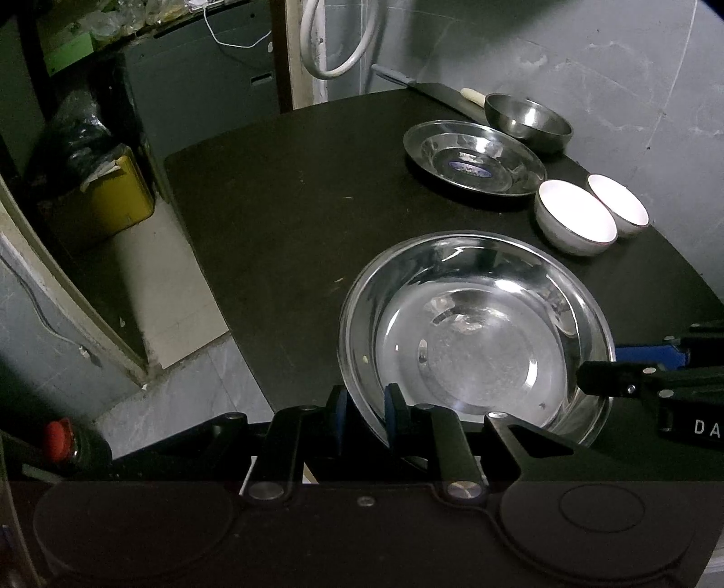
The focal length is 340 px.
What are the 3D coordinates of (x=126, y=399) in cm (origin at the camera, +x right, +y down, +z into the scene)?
(-81.6, 30.5, 91.0)

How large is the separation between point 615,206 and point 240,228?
15.50 inches

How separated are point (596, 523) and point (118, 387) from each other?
1.191m

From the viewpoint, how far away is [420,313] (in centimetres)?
21.3

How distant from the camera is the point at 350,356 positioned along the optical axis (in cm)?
17.1

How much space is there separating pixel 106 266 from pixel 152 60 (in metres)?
0.990

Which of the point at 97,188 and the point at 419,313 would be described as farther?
the point at 97,188

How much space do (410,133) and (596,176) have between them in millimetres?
223

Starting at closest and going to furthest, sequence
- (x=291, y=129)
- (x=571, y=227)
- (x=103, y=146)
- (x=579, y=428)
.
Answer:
(x=579, y=428)
(x=571, y=227)
(x=291, y=129)
(x=103, y=146)

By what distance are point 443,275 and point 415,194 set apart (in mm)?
121

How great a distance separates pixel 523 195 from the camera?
284mm

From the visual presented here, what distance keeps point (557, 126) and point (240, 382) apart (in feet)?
3.334

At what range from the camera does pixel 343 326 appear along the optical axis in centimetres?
18.1

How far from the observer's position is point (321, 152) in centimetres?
34.8

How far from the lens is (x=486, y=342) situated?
0.680ft

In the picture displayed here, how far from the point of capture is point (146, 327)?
1054 millimetres

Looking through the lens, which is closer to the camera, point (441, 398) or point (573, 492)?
point (573, 492)

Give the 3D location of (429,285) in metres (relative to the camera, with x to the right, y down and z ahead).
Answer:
(0.042, -0.016, 0.221)

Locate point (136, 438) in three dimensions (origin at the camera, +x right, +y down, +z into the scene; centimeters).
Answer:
(-73.5, 41.2, 84.0)

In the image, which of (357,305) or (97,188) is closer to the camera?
(357,305)

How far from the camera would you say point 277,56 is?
626mm

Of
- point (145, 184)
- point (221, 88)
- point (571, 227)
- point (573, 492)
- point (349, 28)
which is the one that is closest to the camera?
point (573, 492)

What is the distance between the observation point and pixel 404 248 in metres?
0.211
